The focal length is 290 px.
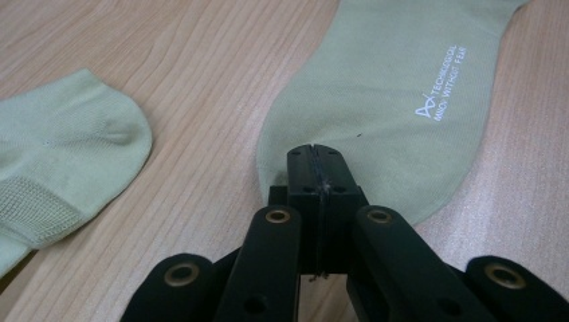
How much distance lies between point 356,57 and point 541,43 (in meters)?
0.080

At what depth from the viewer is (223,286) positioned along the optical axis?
62 millimetres

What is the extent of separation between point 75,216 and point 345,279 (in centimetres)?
10.9

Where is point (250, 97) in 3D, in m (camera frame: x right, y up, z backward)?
(-0.016, 0.030, -0.138)

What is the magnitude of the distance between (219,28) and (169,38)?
1.16 inches

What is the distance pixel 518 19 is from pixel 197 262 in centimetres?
17.2

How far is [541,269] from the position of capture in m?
0.091

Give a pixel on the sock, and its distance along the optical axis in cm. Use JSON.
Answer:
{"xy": [395, 101], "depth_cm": 10.8}

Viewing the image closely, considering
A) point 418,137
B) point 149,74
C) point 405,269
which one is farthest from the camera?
point 149,74

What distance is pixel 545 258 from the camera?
92mm

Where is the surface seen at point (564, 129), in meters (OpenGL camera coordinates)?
(0.106, 0.012, -0.109)

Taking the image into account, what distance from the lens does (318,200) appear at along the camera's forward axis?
7.6 cm

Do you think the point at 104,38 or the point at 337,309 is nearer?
the point at 337,309

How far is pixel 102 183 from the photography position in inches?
4.96

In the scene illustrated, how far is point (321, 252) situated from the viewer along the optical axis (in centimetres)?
7.8

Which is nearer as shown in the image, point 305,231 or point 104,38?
point 305,231

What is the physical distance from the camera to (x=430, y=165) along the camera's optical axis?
105 mm

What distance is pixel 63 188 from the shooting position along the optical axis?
0.401 ft
